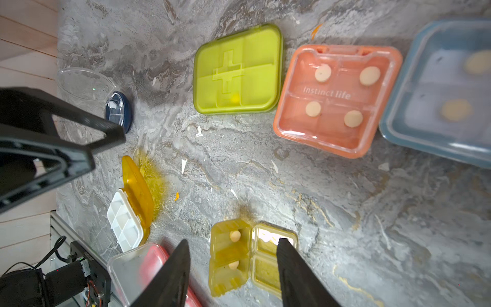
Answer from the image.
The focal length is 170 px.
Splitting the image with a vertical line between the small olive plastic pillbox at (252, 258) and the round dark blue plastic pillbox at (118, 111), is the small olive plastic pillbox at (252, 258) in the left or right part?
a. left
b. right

b. right

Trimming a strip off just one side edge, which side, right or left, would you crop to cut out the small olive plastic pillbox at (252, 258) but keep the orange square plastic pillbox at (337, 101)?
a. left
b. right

a. left

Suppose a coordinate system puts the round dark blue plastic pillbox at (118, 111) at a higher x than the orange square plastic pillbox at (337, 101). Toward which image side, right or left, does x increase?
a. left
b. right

a. left

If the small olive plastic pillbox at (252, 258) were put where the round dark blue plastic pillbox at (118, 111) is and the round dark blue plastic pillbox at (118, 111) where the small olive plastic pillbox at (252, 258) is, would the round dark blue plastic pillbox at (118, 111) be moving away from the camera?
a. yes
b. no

b. no

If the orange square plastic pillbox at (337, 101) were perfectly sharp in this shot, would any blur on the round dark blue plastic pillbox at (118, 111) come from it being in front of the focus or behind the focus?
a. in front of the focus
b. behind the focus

b. behind the focus

